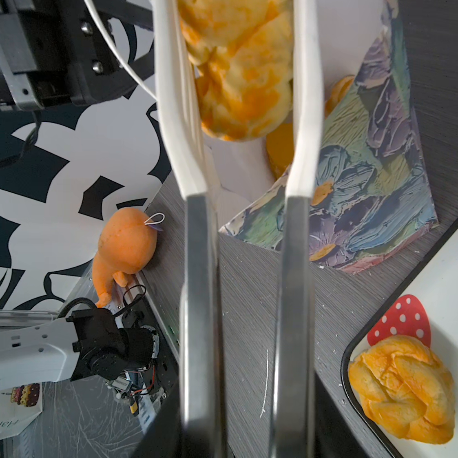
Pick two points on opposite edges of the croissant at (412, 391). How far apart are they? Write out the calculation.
Actual size ~ 8.6 cm
Endpoints: (366, 415), (450, 373)
Size in the image = sqrt((450 - 366)**2 + (415 - 373)**2) = 94 px
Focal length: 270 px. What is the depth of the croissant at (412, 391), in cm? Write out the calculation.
Distance from the camera = focal length * actual size / size in the image = 270 * 8.6 / 94 = 24.7 cm
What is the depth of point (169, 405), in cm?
7.1
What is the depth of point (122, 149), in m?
0.61
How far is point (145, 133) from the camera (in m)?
0.62
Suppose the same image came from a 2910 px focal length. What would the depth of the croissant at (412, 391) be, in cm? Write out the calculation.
Distance from the camera = focal length * actual size / size in the image = 2910 * 8.6 / 94 = 266.2 cm
